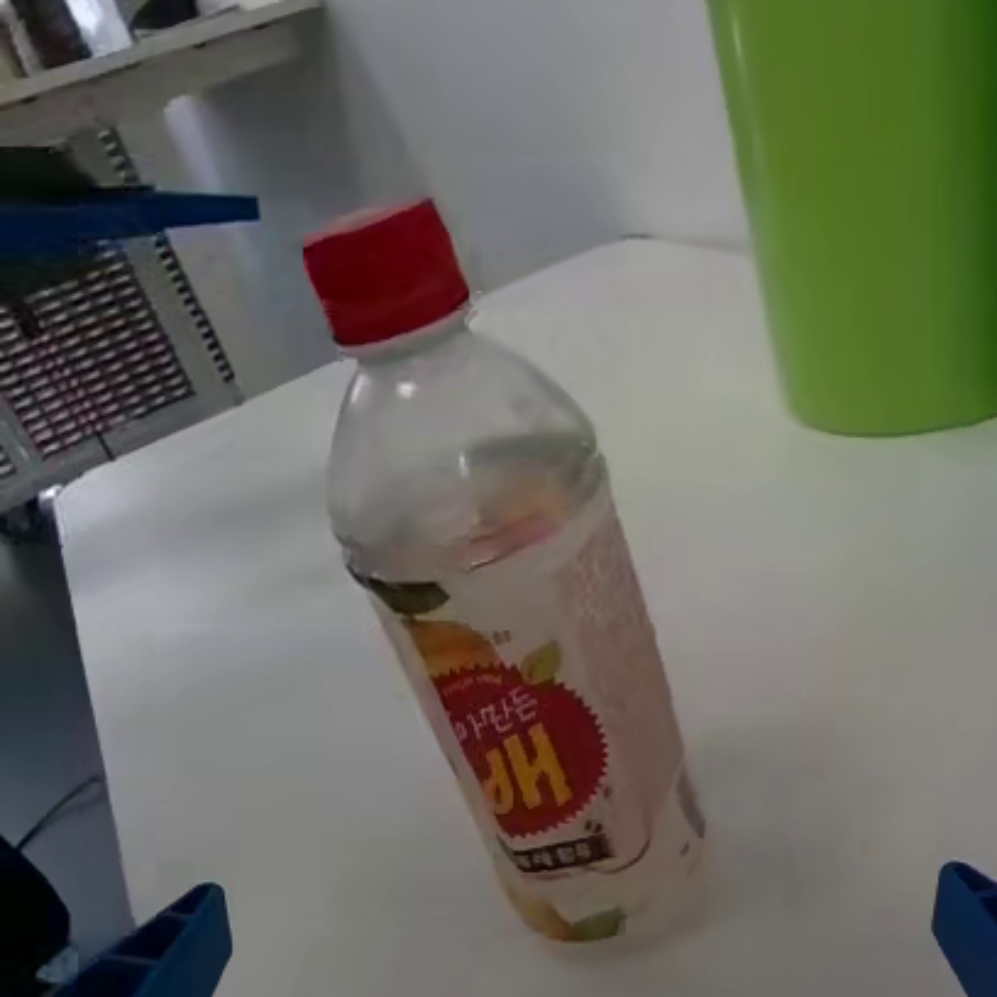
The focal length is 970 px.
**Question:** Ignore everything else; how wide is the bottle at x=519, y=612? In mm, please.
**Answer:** 60 mm.

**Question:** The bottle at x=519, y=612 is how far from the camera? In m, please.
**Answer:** 0.217 m.

